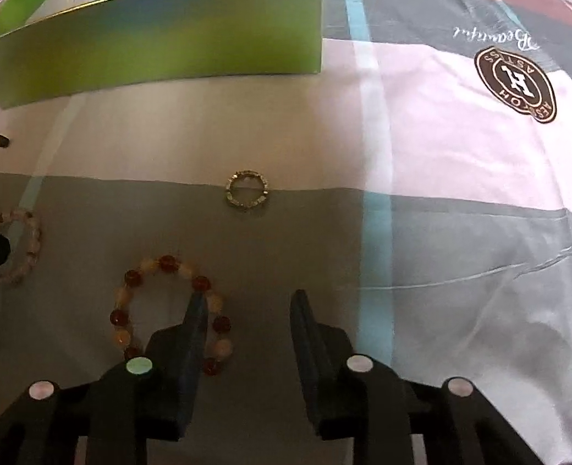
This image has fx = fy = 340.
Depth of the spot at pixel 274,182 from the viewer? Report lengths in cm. 17.0 centimeters
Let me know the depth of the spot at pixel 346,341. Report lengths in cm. 8.9 centimeters
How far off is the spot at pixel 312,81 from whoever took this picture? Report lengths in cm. 19.9 centimeters
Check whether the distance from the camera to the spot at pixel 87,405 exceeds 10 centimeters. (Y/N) N
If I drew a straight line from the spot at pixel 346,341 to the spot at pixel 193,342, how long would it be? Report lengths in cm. 4.2 centimeters
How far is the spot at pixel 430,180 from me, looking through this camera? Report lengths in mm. 170 millimeters
